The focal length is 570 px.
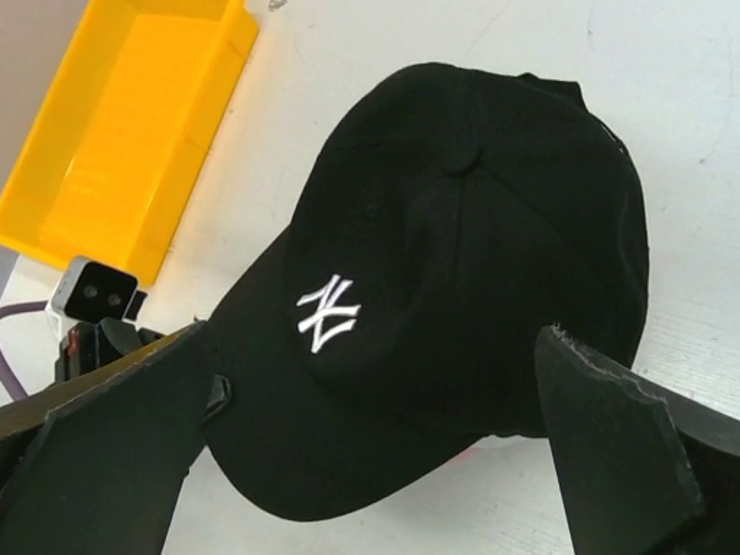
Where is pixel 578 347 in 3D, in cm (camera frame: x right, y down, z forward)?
(4.6, 1.6, 12.3)

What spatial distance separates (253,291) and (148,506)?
0.753 ft

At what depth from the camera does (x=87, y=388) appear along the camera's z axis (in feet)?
0.330

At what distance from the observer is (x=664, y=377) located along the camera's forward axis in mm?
435

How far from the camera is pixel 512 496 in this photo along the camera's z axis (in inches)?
18.14

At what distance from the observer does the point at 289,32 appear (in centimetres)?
68.4

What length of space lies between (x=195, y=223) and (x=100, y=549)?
23.74 inches

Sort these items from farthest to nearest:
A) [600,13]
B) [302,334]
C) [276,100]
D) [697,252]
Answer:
[276,100] > [600,13] > [697,252] > [302,334]

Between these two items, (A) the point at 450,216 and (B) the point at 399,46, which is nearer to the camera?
(A) the point at 450,216

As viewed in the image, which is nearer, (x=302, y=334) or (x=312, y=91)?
(x=302, y=334)

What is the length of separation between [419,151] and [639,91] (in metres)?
0.360

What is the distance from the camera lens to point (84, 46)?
29.53 inches

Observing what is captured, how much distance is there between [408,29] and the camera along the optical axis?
615 mm

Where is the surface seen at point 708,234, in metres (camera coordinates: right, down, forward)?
(0.277, -0.035, 0.446)

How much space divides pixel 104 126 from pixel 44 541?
0.789 metres

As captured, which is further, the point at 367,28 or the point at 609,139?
the point at 367,28

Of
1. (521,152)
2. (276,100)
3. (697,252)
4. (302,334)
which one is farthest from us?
(276,100)

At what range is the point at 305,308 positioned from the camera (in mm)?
289

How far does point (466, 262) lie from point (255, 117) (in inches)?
20.28

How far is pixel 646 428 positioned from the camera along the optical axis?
8.3 centimetres

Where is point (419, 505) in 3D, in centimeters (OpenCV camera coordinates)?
(4.4, 19.7, 48.9)

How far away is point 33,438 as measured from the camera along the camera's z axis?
3.11 inches

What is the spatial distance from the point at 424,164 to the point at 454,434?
126mm
